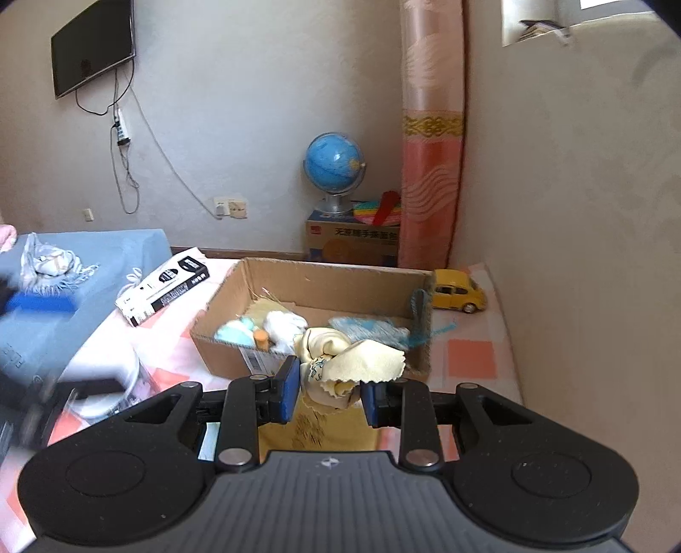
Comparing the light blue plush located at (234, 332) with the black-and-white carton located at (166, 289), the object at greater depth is the black-and-white carton.
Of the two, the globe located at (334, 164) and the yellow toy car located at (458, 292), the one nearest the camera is the yellow toy car.
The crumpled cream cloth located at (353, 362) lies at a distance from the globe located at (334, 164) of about 0.957 metres.
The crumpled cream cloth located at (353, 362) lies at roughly 0.113 metres from the camera.
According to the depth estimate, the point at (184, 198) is 1.381 metres from the camera.
